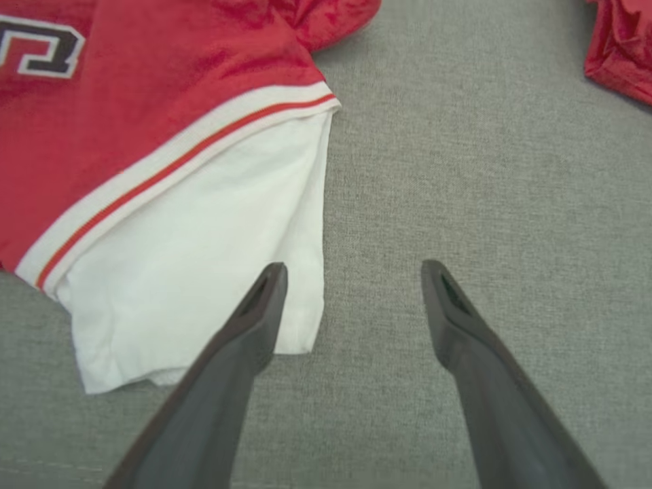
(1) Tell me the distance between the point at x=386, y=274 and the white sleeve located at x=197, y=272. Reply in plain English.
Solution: About 0.081 m.
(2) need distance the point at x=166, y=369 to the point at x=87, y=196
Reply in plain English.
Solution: About 0.076 m apart.
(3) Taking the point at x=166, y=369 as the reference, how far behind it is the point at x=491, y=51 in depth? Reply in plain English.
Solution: Just about 0.072 m.
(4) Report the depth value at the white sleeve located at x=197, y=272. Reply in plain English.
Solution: It's roughly 0.139 m from the lens.
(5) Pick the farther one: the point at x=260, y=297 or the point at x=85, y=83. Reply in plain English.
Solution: My answer is the point at x=85, y=83.
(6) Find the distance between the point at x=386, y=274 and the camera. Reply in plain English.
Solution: Depth: 0.153 m.
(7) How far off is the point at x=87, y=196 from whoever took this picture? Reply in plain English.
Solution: Roughly 0.136 m from the viewpoint.
